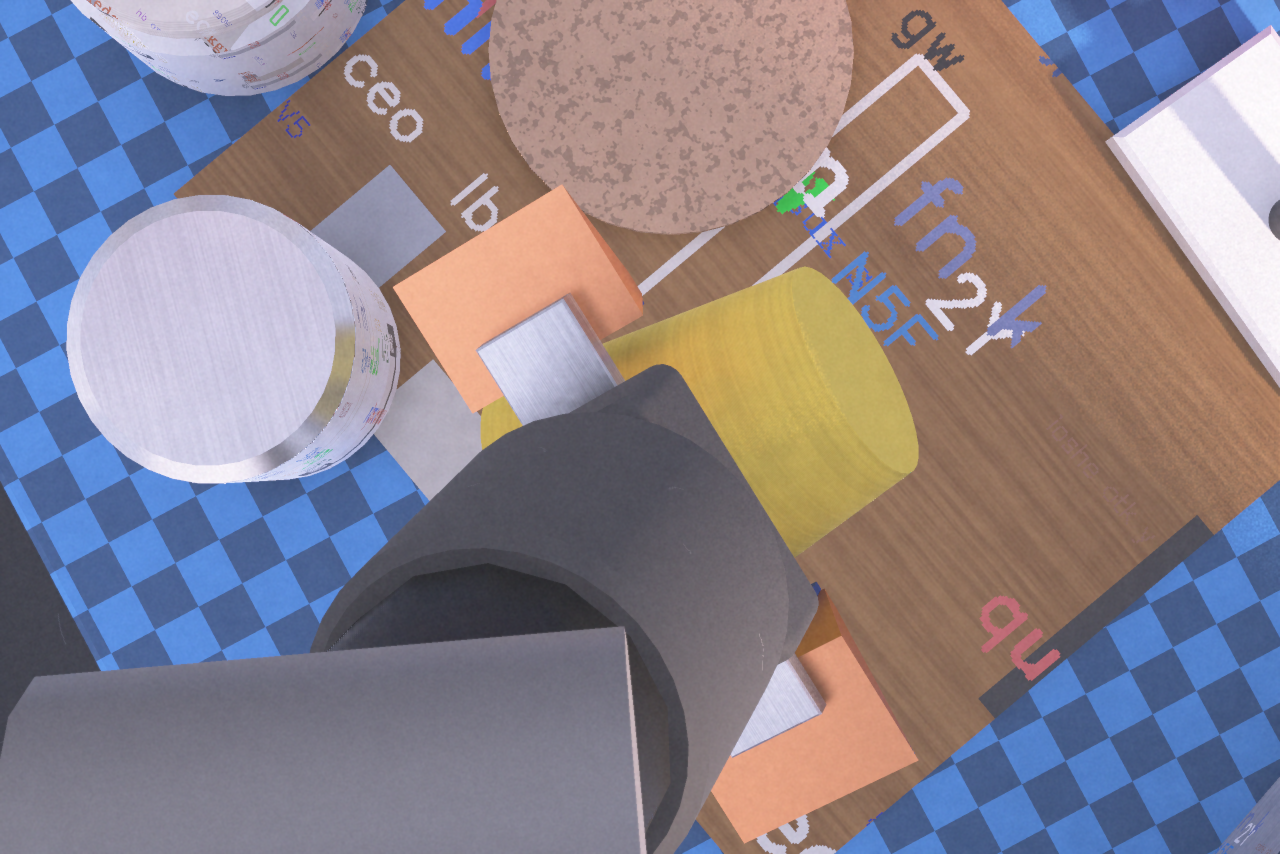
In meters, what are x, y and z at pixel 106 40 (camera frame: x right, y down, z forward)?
(-0.146, -0.106, 0.719)

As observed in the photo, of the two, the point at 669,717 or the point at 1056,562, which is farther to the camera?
the point at 1056,562

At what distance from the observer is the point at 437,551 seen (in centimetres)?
43.9

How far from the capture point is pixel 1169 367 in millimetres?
717

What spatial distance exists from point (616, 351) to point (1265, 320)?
208 mm

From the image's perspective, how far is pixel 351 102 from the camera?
71.8 centimetres

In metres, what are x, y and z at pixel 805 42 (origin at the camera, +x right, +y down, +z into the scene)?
(0.045, -0.105, 0.714)

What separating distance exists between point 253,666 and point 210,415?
0.735ft

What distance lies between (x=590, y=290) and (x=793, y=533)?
0.079 m

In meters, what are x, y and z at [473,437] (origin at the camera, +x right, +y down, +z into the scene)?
(-0.045, 0.003, 0.717)

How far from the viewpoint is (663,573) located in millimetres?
446

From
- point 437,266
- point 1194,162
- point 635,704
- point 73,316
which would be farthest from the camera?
point 1194,162

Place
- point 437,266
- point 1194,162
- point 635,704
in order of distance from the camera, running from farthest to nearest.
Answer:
1. point 1194,162
2. point 437,266
3. point 635,704

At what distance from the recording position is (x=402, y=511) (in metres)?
0.717

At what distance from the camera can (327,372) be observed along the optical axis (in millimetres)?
595

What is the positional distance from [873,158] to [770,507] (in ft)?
0.584

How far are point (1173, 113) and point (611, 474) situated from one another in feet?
0.959

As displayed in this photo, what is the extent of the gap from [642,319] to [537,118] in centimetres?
6.2

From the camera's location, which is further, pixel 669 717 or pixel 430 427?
pixel 430 427

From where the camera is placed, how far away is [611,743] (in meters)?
0.353

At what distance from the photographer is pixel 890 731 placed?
54.7cm

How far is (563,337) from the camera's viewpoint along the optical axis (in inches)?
21.00
